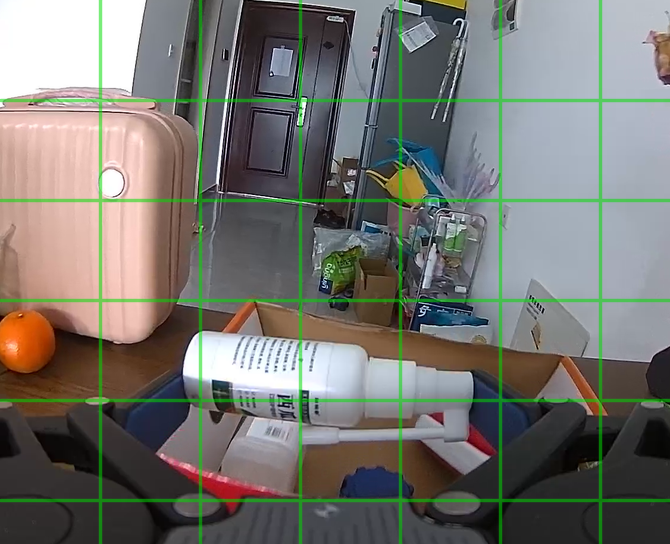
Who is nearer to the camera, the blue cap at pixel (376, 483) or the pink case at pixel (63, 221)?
The blue cap is closer.
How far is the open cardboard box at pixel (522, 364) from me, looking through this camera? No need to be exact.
The open cardboard box at pixel (522, 364) sits about 42 centimeters away.
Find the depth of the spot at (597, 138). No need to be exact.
Roughly 111 centimeters from the viewpoint.
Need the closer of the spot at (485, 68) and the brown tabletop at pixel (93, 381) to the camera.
the brown tabletop at pixel (93, 381)
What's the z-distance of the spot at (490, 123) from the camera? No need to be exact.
I'd say 206 centimeters.
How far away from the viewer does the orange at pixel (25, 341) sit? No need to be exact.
It's about 33 centimeters away.
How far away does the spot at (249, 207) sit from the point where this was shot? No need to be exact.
425 centimeters.
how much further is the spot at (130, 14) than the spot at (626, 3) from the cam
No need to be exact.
Roughly 119 centimeters.
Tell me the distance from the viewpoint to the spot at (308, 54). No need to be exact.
Its depth is about 421 centimeters.
